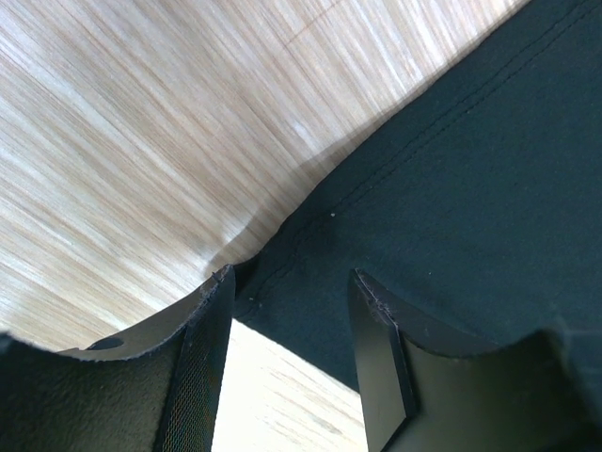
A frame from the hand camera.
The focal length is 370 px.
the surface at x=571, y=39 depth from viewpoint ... 0.16 meters.
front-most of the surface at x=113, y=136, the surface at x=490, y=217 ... The surface at x=113, y=136.
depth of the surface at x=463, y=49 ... 0.15 meters.
